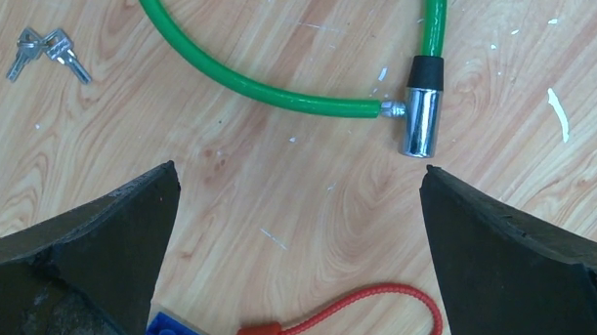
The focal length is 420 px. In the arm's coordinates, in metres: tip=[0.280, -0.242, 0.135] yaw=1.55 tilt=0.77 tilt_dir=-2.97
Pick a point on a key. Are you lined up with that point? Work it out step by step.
Key: pixel (59, 43)
Spot straight below the gripper: (334, 124)
Error right in the image: about -0.186 m
Error up in the image: about 0.050 m
Image right, in the arm's axes = (cos(yaw), sin(yaw)) = (cos(1.55), sin(1.55)) = (0.021, 1.000)
Image up, in the arm's axes = (-sin(yaw), cos(yaw)) = (-1.000, 0.021)
Move = error right * image right + error up * image up = -0.186 * (0.021, 1.000) + 0.050 * (-1.000, 0.021) = (-0.054, -0.185) m
Goal = tip + move = (0.280, -0.242) + (-0.054, -0.185) = (0.226, -0.427) m
Length of the move = sqrt((-0.054)^2 + (-0.185)^2) = 0.193 m
Lined up (within 0.02 m)? 0.193 >= 0.02, so no
